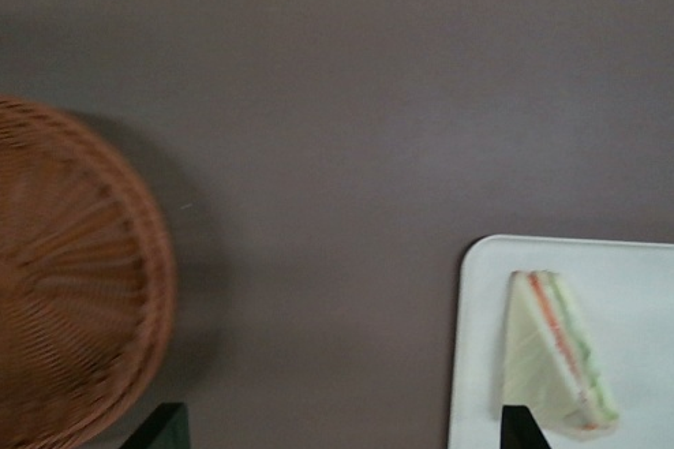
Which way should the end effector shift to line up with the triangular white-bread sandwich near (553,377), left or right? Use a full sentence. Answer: To bring the tool in line with the triangular white-bread sandwich near (553,377), nudge it right.
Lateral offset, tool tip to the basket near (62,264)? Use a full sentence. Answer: The left-right offset of the basket near (62,264) with respect to the end effector is 26.2 cm to the left.
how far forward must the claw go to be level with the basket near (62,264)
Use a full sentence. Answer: Looking down the gripper's axis, the fingertips are behind the basket near (62,264) by 28.4 cm.
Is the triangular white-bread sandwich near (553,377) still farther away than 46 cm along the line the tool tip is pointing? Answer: Nope.
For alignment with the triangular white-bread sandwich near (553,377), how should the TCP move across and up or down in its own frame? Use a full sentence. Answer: To center the triangular white-bread sandwich near (553,377) on the tool axis, the gripper moves 15.8 cm to the right and 11.6 cm down.
